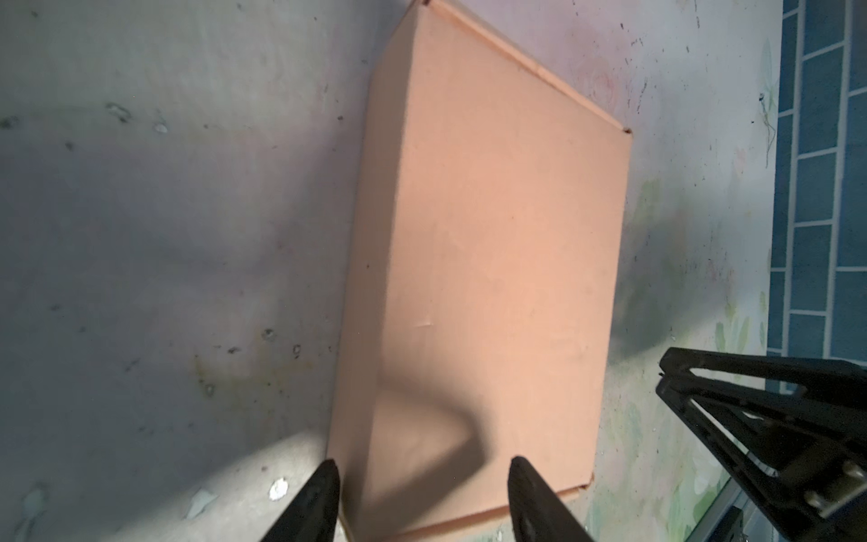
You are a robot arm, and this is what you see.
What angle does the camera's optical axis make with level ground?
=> roughly 57 deg
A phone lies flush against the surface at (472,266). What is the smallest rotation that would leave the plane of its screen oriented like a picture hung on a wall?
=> roughly 88 deg
